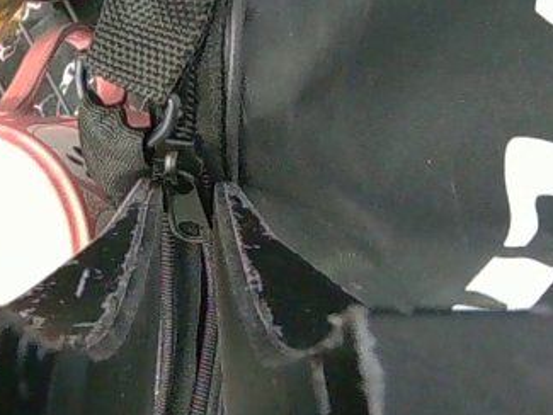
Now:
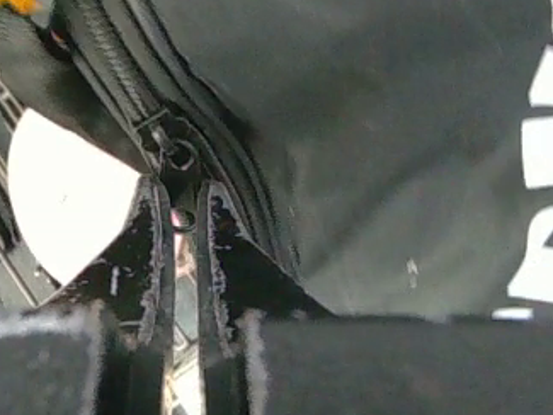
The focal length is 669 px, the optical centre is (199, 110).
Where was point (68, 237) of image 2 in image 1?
out of view
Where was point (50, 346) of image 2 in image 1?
on the gripper
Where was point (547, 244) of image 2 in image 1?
hidden
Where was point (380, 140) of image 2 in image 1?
hidden
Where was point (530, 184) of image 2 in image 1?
hidden
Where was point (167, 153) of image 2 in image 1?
moved
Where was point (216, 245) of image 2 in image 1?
on the gripper
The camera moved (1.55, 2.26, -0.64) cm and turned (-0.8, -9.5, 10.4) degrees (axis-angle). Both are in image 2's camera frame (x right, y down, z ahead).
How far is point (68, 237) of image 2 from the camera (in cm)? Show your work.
Same point in image 1: out of view, so can't triangulate
Estimated depth ≈ 25.6 cm
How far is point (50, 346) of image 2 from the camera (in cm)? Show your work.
Same point in image 1: it moves with the camera, so can't triangulate
Estimated depth ≈ 3.3 cm
